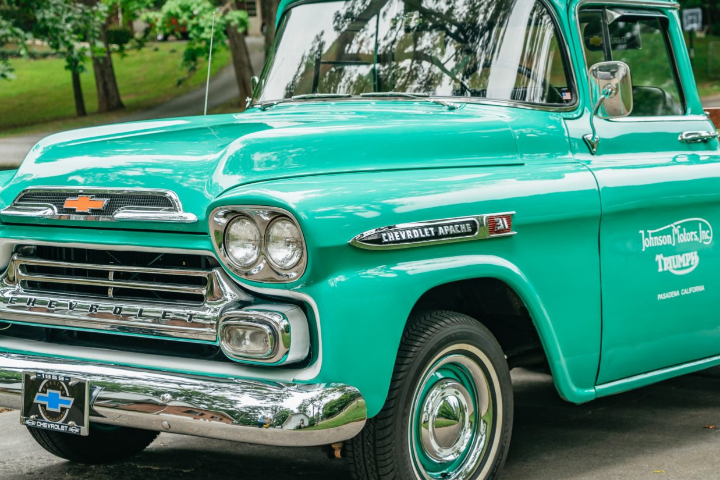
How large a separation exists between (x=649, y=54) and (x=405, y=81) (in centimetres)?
133

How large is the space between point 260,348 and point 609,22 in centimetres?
256

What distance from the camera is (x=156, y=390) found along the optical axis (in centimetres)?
417

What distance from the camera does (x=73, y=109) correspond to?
48.3 m

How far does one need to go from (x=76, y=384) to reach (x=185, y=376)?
17.5 inches

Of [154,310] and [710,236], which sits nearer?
[154,310]

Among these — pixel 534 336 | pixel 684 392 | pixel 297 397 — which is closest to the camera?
pixel 297 397

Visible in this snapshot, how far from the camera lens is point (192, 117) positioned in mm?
5031

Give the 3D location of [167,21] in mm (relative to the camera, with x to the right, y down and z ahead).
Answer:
(-4275, -4865, 27350)

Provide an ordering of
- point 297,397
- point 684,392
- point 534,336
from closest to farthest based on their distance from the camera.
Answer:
1. point 297,397
2. point 534,336
3. point 684,392

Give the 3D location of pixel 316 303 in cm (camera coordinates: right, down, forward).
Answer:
(-14, 21, 404)

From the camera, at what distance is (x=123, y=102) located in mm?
47640

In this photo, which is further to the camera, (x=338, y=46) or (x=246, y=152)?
(x=338, y=46)

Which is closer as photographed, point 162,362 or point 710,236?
point 162,362

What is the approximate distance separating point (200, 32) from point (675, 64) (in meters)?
20.0

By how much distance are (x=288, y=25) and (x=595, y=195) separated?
6.05ft

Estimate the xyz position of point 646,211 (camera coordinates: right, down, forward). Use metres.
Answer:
(1.27, -0.13, 5.35)

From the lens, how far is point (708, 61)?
45.2 m

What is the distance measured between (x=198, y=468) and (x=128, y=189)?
1.71 m

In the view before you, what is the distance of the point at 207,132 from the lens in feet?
15.1

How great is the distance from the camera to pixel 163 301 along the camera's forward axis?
437cm

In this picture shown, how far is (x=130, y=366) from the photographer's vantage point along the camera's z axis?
437 cm

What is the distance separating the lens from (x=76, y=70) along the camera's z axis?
17095mm
